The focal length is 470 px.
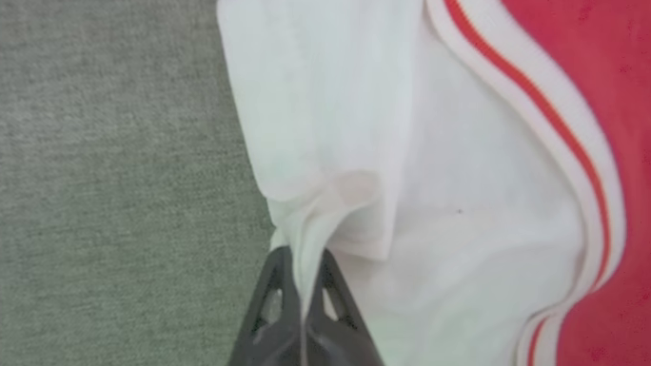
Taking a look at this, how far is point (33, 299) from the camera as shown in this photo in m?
0.117

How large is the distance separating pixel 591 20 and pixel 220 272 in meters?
0.116

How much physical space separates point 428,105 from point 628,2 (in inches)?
2.46

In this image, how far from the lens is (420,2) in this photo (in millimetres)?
113

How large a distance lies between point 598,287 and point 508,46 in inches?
2.72

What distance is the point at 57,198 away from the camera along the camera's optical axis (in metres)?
0.114

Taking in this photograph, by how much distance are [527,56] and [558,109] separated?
15mm

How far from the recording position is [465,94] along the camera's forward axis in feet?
0.381

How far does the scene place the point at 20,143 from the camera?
11.1 cm

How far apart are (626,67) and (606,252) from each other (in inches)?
1.92

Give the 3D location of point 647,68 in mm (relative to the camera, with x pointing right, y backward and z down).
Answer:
(86, -126, -30)

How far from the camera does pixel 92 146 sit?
0.114m

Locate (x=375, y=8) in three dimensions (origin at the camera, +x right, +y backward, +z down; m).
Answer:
(0.011, -0.109, -0.041)

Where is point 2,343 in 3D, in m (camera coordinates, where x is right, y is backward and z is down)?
(-0.085, -0.117, 0.043)

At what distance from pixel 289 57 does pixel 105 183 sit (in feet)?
0.184

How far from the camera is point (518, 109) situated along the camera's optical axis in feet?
0.383

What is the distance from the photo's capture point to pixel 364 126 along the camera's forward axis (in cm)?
11.1

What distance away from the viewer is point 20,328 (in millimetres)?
117
